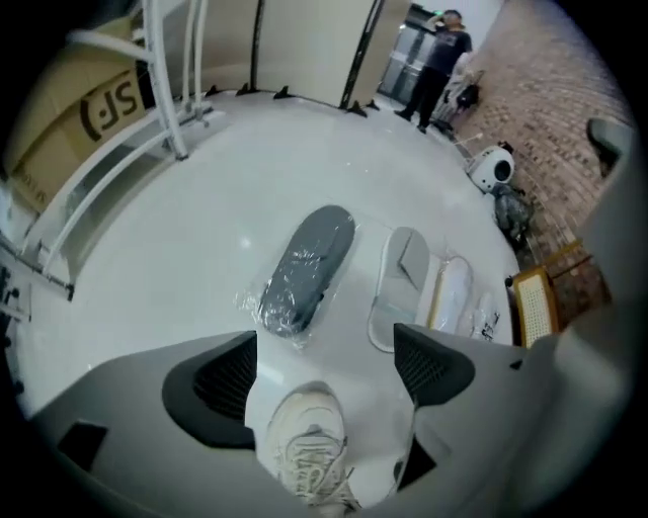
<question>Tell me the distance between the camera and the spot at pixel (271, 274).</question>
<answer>260 millimeters.</answer>
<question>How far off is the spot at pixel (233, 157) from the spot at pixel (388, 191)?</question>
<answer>472 millimeters.</answer>
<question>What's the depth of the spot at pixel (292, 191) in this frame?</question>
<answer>340 millimeters.</answer>
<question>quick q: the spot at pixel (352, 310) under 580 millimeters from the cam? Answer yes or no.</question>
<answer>Yes.</answer>
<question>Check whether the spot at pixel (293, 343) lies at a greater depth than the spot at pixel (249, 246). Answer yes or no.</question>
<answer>No.</answer>
